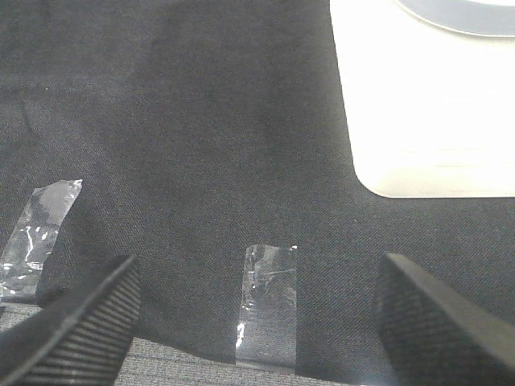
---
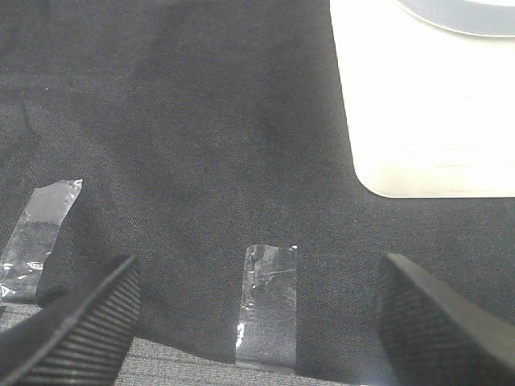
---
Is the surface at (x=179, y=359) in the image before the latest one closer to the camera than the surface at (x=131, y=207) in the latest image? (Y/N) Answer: Y
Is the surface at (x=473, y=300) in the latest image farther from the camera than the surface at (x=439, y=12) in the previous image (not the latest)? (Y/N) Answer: N
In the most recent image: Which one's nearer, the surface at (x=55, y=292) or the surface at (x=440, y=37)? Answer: The surface at (x=55, y=292)
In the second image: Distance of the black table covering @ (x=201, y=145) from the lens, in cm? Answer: 40.5 centimeters
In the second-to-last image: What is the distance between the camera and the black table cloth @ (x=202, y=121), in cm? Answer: 42.3 centimeters
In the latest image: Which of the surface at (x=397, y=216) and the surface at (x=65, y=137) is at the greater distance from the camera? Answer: The surface at (x=65, y=137)
